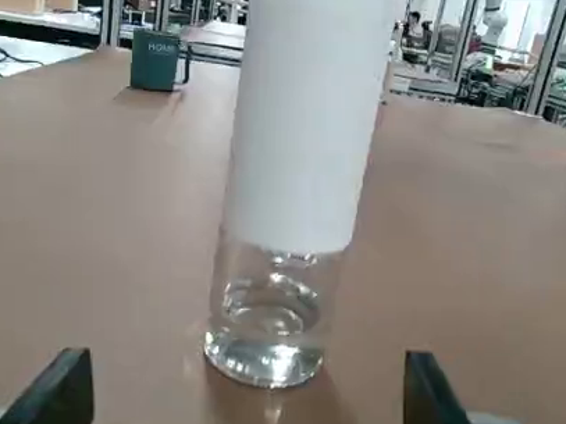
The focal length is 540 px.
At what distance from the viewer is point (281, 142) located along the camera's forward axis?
8.08 inches

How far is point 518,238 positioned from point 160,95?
613 millimetres

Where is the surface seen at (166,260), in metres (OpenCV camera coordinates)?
(-0.075, 0.031, 0.350)

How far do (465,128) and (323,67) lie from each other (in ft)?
3.061

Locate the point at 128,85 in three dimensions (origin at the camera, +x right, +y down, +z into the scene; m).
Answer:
(-0.269, -0.221, 0.928)

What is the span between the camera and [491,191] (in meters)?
0.642

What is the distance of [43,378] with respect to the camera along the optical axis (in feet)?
0.413

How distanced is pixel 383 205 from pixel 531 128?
0.838 m

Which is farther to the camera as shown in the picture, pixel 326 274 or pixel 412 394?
pixel 326 274

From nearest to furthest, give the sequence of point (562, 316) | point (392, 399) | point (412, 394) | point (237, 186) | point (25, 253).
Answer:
point (412, 394)
point (237, 186)
point (392, 399)
point (25, 253)
point (562, 316)

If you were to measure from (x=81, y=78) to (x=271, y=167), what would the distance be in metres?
0.831

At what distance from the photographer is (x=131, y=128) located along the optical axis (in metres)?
0.651

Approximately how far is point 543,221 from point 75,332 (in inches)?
18.76

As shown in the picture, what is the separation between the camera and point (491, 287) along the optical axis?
15.49 inches

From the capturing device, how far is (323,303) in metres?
0.241

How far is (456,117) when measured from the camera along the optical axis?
1.190 m

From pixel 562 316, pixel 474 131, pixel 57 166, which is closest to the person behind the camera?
pixel 562 316

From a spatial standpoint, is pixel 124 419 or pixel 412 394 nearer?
pixel 412 394

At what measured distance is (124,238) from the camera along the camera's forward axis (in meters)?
0.371

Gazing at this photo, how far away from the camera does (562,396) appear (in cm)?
28.0

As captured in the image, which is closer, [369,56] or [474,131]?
[369,56]

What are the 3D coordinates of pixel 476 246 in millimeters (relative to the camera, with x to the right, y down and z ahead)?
(166, 29, 465)

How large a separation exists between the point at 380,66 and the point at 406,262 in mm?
228
